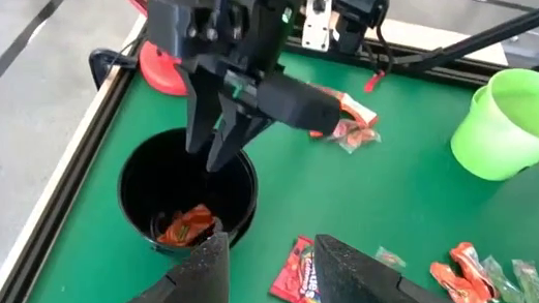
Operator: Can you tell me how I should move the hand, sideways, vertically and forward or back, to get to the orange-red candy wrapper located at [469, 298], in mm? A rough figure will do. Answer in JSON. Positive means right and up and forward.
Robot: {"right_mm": 276, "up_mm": -218, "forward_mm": 253}
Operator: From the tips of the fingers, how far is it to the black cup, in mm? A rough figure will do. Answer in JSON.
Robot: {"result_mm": 358}
